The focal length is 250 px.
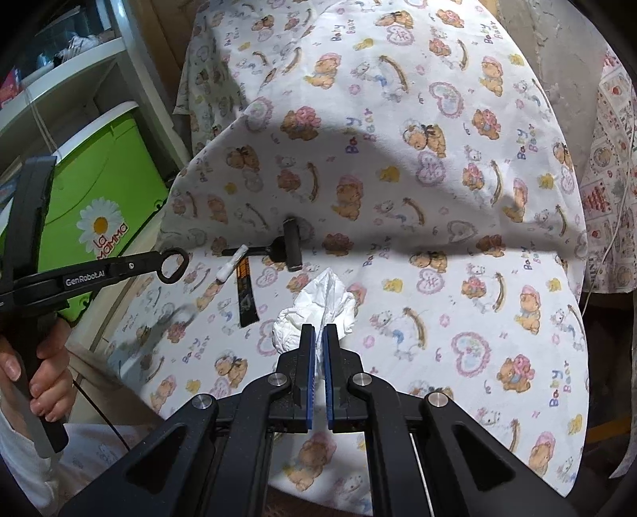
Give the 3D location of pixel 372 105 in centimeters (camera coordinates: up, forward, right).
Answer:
(12.6, 15.6, 4.2)

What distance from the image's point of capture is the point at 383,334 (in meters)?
0.18

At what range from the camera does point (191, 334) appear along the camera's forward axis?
23.9 centimetres

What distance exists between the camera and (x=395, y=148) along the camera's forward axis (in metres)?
0.16

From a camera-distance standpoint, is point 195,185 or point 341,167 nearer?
point 341,167

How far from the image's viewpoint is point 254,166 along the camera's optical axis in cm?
21.5

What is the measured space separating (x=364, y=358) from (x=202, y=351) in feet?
0.53

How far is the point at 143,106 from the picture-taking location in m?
0.35

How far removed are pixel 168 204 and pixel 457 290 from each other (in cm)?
35.5

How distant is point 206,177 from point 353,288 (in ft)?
0.65

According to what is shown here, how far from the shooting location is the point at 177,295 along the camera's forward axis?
29.1 centimetres

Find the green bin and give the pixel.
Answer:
(104, 191)

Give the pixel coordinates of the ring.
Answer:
(174, 265)

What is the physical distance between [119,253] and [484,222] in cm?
61.8

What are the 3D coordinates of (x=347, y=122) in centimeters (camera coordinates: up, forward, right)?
(11.0, 16.1, 2.2)

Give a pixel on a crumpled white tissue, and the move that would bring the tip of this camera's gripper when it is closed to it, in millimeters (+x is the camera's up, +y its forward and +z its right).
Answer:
(319,306), offset (13, 17, -1)

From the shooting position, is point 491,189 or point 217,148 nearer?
point 491,189

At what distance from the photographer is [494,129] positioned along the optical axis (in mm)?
152

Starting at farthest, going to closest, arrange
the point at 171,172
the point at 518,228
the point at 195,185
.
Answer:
the point at 171,172 → the point at 195,185 → the point at 518,228

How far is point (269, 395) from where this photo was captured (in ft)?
0.22
